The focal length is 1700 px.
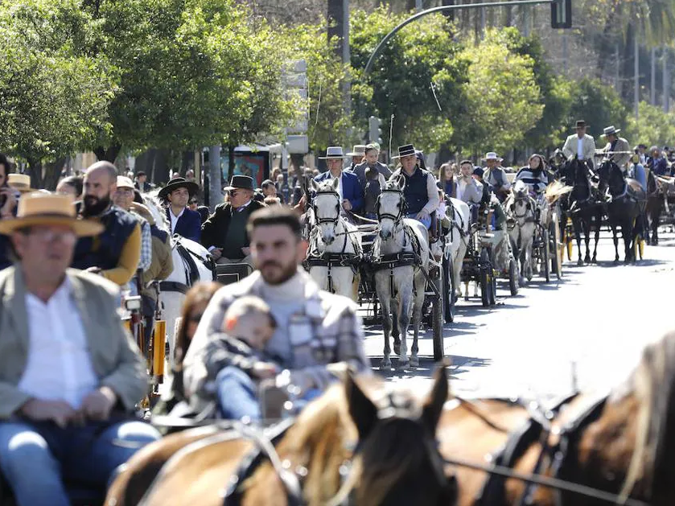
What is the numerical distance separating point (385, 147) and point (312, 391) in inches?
1655

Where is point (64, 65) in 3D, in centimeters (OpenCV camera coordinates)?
(-375, -258, 2340)

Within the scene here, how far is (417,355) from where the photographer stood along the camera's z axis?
17.0 metres

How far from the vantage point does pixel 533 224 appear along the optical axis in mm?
28053

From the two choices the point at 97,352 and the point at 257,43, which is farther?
the point at 257,43

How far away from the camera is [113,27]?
91.1 feet

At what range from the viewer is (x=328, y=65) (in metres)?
36.5

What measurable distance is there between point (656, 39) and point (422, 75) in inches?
1449

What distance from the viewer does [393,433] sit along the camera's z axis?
4630 millimetres

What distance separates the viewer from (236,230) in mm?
16669

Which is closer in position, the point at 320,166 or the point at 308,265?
the point at 308,265

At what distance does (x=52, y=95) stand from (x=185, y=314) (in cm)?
1537

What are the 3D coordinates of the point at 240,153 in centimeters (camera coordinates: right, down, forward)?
(-184, -190, 3239)

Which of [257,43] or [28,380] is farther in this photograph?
[257,43]

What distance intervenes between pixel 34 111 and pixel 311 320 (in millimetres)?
16669

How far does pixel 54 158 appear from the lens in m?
24.3

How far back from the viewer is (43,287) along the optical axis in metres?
6.23

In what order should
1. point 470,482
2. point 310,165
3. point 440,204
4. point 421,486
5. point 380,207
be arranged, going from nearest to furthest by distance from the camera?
point 421,486 → point 470,482 → point 380,207 → point 440,204 → point 310,165

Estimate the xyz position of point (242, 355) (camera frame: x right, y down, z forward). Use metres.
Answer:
(-0.34, 0.37, 6.13)

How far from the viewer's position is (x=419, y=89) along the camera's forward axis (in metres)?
45.1

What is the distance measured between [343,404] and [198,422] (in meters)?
1.55

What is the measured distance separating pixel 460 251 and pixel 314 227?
19.0ft

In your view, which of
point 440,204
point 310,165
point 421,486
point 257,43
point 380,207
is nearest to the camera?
point 421,486
